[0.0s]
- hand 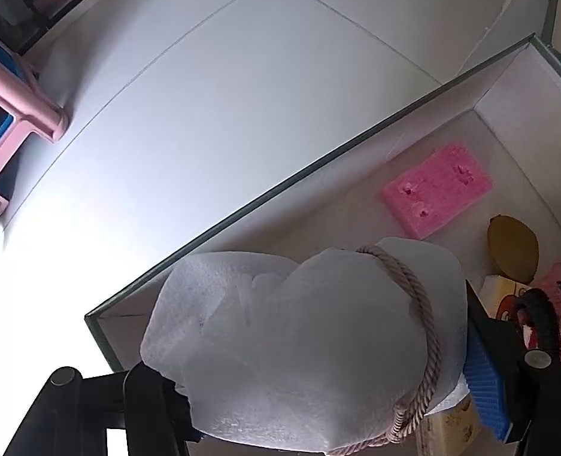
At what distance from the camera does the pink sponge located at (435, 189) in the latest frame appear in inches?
8.5

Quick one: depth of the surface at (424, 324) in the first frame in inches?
3.2

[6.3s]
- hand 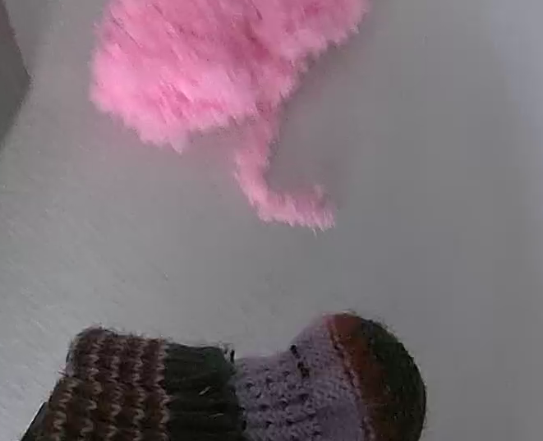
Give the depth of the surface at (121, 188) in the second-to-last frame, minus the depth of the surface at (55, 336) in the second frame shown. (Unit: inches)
25.7

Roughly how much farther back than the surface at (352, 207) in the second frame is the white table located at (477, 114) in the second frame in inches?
1.2

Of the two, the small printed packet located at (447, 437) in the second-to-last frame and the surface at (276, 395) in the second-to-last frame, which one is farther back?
small printed packet located at (447, 437) in the second-to-last frame

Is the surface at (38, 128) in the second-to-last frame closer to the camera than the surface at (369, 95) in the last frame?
Nope

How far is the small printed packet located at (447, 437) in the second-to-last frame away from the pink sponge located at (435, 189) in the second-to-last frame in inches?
5.9

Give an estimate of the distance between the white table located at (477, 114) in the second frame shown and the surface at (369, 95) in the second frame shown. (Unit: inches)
2.3

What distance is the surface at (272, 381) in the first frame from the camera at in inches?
3.0

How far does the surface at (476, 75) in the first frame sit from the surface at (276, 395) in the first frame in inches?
6.9

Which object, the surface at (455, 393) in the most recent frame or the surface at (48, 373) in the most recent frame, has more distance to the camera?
surface at (455, 393) in the most recent frame

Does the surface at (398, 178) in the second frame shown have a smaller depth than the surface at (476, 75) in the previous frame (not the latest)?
Nope

